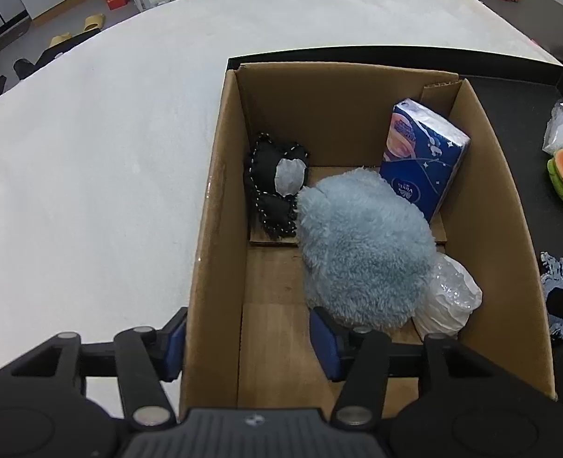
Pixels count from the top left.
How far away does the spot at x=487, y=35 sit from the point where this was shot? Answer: 348 millimeters
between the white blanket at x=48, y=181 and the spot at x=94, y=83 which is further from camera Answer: The spot at x=94, y=83
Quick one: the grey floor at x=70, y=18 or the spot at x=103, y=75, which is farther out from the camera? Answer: The grey floor at x=70, y=18
